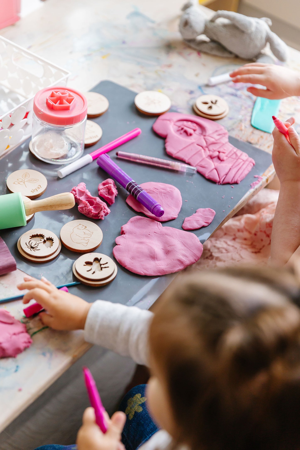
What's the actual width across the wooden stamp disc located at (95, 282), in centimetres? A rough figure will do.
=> 5 centimetres.
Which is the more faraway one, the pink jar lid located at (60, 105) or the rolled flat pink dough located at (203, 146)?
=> The rolled flat pink dough.
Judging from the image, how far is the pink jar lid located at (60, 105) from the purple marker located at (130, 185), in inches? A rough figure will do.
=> 6 inches.
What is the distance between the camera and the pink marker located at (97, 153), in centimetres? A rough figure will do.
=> 81 centimetres.
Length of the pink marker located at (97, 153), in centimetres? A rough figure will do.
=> 14 centimetres.
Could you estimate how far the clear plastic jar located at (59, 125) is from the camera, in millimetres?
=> 739 millimetres.
